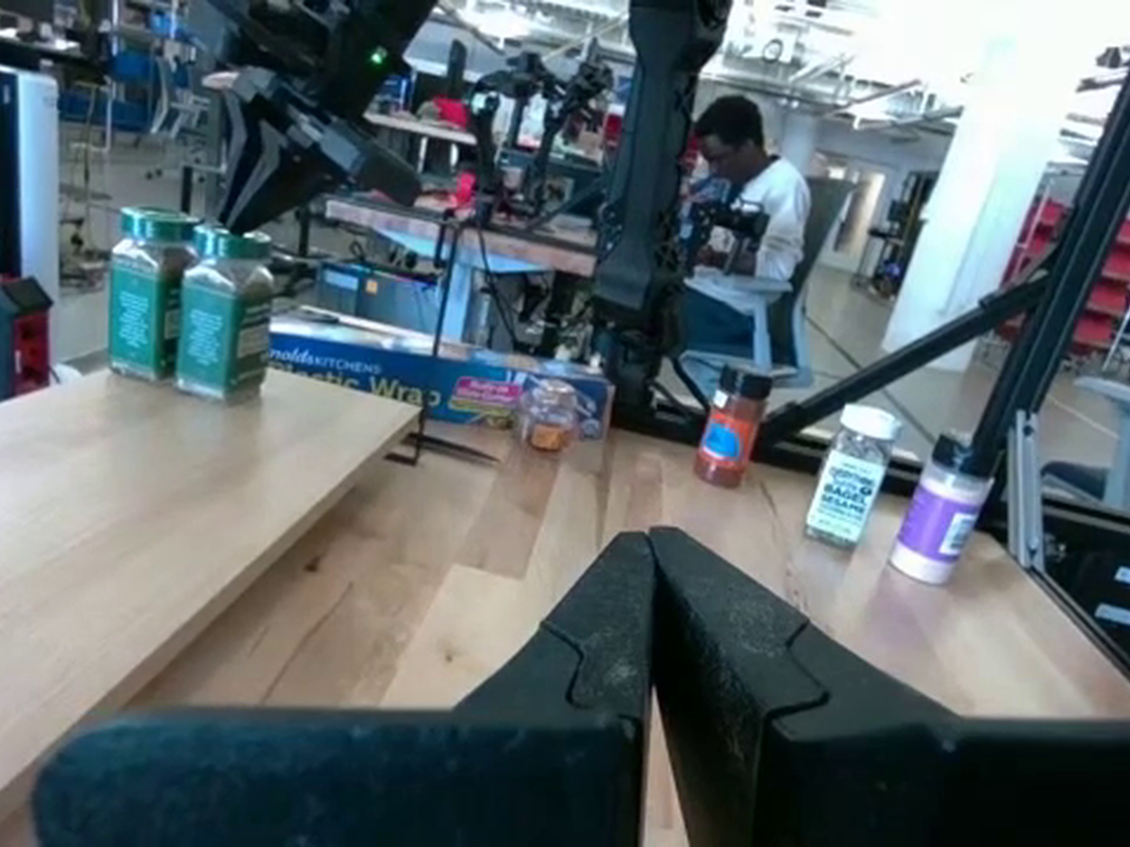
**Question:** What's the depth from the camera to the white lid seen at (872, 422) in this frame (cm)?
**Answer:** 58.7

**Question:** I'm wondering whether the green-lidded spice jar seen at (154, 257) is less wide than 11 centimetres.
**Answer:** Yes.

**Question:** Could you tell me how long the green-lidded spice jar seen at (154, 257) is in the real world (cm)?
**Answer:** 10.8

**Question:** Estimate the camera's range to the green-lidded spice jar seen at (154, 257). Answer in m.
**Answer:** 0.463

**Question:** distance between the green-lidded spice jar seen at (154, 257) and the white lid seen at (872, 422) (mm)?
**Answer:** 512

